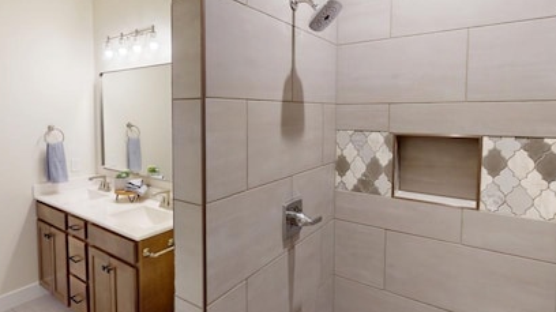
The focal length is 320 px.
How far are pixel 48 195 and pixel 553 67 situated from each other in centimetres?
317

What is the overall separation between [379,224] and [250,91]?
0.84 meters

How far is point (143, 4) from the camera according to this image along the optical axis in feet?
7.53

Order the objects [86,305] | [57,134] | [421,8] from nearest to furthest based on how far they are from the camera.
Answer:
[421,8] → [86,305] → [57,134]

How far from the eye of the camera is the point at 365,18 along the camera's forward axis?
1.32 m

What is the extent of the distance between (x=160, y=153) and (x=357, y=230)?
159cm

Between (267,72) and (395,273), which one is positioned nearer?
(267,72)

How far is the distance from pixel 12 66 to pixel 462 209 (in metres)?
3.03

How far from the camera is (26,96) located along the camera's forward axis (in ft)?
7.57

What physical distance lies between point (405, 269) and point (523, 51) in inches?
34.9

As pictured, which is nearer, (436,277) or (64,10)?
(436,277)

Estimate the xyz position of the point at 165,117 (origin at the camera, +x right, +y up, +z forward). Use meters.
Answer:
(-0.86, 0.29, 2.29)

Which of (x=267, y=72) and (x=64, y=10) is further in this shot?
(x=64, y=10)

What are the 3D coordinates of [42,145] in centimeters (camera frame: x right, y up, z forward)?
(-197, 9, 245)

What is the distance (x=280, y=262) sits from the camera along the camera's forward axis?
44.0 inches

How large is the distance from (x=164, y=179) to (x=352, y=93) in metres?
1.61

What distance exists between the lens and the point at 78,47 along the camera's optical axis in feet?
8.47

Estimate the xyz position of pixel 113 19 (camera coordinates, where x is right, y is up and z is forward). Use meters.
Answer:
(-1.42, 1.17, 2.49)

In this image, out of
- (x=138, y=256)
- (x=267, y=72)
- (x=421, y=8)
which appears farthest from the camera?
(x=138, y=256)

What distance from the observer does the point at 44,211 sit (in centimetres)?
237

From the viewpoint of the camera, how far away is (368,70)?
1337 millimetres

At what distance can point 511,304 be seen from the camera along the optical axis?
1.20 m

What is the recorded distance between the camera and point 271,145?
1024 millimetres
